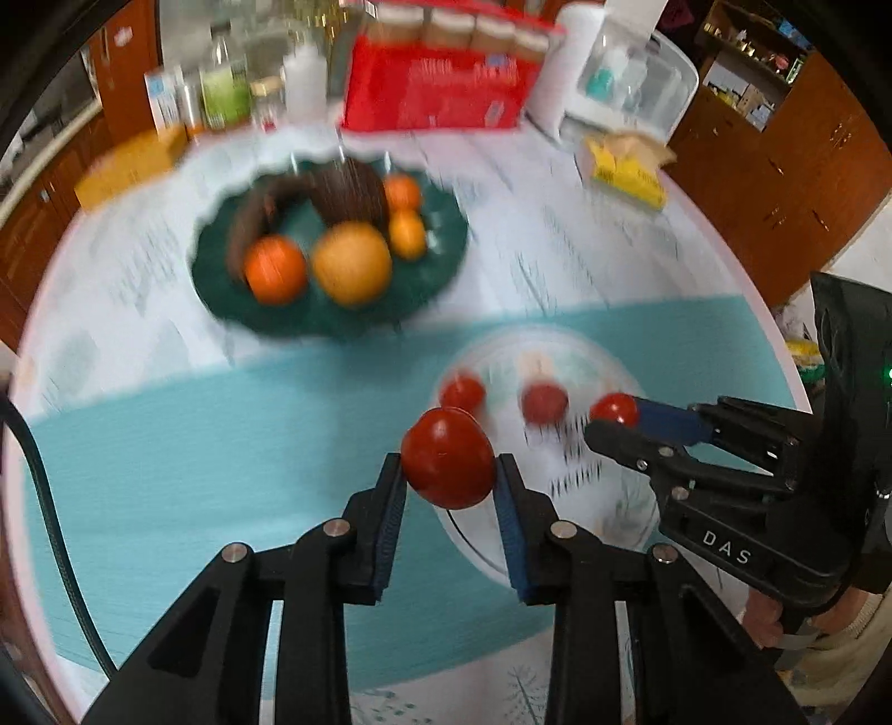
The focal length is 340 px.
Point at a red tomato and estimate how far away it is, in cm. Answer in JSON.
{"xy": [447, 454], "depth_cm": 10.6}
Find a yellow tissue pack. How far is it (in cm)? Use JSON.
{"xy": [627, 162], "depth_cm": 36.7}
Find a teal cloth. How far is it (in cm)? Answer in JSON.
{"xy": [159, 477], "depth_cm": 16.6}
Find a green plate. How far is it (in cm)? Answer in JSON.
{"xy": [416, 283], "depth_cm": 25.5}
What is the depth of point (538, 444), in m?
0.230
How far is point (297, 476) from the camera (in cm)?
19.0
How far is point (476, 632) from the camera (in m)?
0.168
